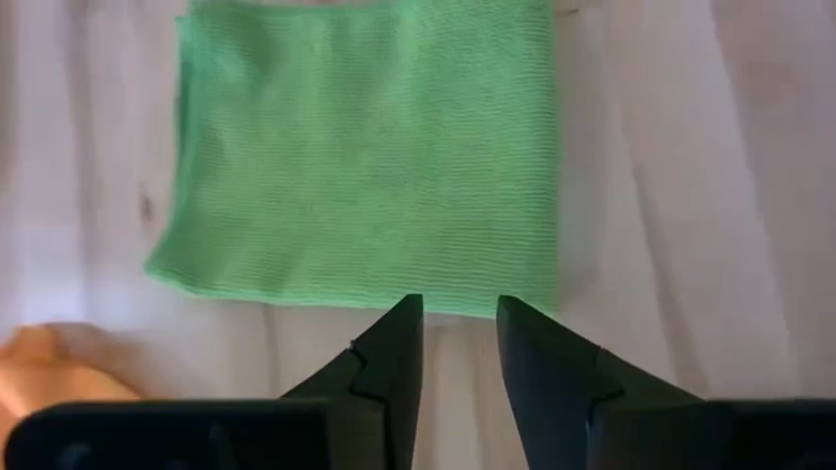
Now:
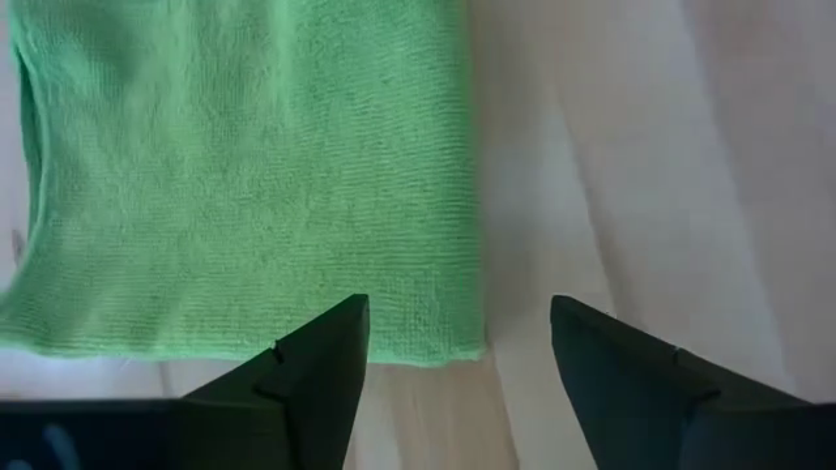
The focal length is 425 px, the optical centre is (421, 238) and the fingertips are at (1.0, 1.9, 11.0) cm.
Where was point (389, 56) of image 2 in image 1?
[496, 78]
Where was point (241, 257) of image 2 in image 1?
[356, 227]
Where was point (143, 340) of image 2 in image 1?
[273, 287]
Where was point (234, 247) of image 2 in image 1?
[350, 219]
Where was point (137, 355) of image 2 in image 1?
[269, 299]
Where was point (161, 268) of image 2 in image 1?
[285, 231]
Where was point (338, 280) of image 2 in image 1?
[444, 248]
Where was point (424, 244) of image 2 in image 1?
[518, 225]
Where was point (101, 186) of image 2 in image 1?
[235, 161]
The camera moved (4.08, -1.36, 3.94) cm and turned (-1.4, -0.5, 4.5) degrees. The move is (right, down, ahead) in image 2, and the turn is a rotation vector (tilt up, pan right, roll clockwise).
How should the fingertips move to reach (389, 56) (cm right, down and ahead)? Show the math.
In image 1: (496, 78)
Lens distortion: small
Corrected for the turn = (496, 78) rotated by (1.4, 0.5, -4.5) degrees = (487, 60)
Disparity in x = 487 − 389 = 98 px
Pixels from centre = 487 − 421 = 66 px
Depth = (focal length × move right − pixels from centre × move ahead) ÷ disparity = (425 × 4.08 − 66 × 3.94) ÷ 98 = (1734 − 260.04) ÷ 98 = 1473.96 ÷ 98 = 15.0 cm
Right of the camera = (x − centre x) × depth ÷ focal length = (389 − 421) × 15.0 ÷ 425 = -1.1 cm
Down from the camera = (y − centre y) × depth ÷ focal length = (56 − 238) × 15.0 ÷ 425 = -6.4 cm
From the fingertips = (right, down, depth) − fingertips = (-1.1, -6.4, 15.0) − (1.0, 1.9, 11.0) = (-2.1, -8.3, 4.0) cm
Between the fingers? no
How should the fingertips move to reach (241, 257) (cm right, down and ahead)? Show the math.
In image 1: (356, 227)
Lens distortion: small
Corrected for the turn = (356, 227) rotated by (1.4, 0.5, -4.5) degrees = (359, 222)
Disparity in x = 359 − 241 = 118 px
Pixels from centre = 359 − 421 = -62 px
Depth = (focal length × move right − pixels from centre × move ahead) ÷ disparity = (425 × 4.08 − (-62) × 3.94) ÷ 118 = (1734 − (-244.28)) ÷ 118 = 1978.28 ÷ 118 = 16.8 cm
Right of the camera = (x − centre x) × depth ÷ focal length = (241 − 421) × 16.8 ÷ 425 = -7.1 cm
Down from the camera = (y − centre y) × depth ÷ focal length = (257 − 238) × 16.8 ÷ 425 = 0.8 cm
From the fingertips = (right, down, depth) − fingertips = (-7.1, 0.8, 16.8) − (1.0, 1.9, 11.0) = (-8.1, -1.1, 5.8) cm
Between the fingers? no
